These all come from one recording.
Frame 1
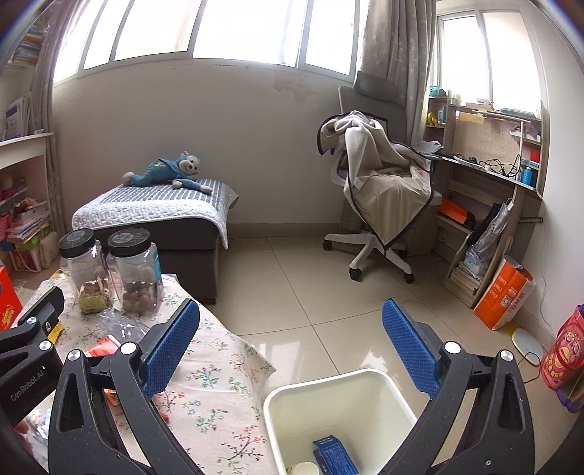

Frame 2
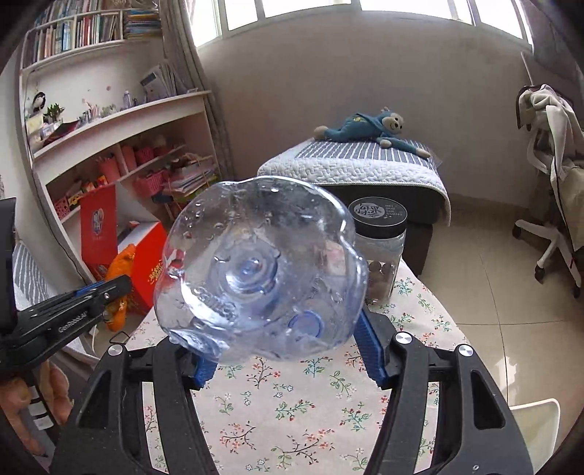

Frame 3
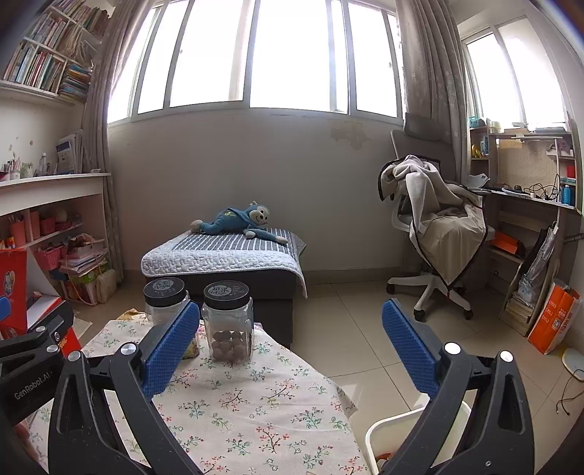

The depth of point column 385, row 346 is 31.6 in.
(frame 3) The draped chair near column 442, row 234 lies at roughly 31.2 in from the camera.
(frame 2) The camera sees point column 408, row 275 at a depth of 15.7 in.
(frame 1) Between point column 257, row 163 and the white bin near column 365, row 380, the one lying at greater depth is point column 257, row 163.
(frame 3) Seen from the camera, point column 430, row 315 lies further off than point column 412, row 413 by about 21.5 in.
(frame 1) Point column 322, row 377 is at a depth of 22.6 in.
